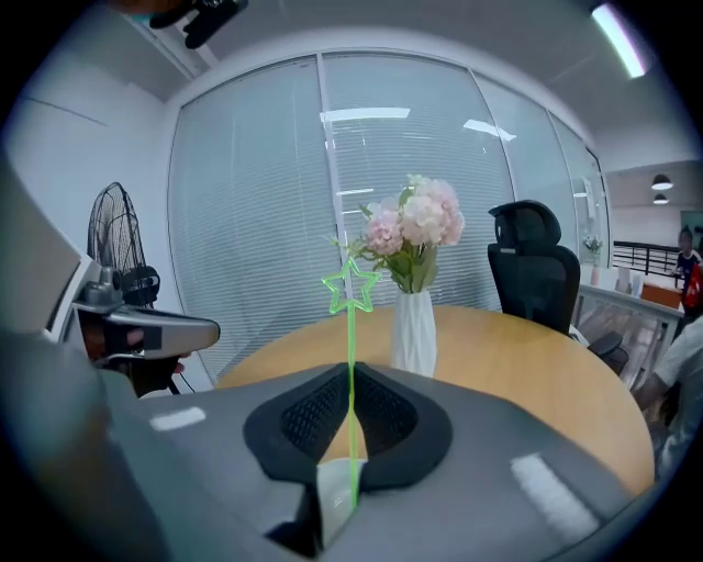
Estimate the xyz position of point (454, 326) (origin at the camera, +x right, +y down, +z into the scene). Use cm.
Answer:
(36.6, 16.5, 52.9)

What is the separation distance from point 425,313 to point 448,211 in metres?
0.133

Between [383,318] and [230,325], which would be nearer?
[383,318]

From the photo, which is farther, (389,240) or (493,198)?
(493,198)

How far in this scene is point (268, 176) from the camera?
708 millimetres

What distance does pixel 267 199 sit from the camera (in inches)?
28.72

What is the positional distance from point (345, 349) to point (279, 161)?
90.7 cm

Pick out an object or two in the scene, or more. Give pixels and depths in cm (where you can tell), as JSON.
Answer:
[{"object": "black office chair", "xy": [533, 269]}, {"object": "fan", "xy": [115, 236]}, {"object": "star", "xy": [352, 289], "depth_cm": 79.9}]

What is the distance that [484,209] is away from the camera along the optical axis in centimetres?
75.0

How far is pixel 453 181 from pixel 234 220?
3.834 feet

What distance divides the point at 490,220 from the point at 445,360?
2.866 feet

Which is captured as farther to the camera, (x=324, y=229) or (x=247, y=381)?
(x=324, y=229)

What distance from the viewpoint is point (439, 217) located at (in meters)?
0.127

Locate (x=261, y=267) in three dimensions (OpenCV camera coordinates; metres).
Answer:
(-0.457, -0.067, 0.785)

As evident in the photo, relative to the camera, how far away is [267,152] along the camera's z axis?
0.682 m

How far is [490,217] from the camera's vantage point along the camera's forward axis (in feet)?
2.487

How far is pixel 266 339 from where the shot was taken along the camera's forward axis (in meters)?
0.843

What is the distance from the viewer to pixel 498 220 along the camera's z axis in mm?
506
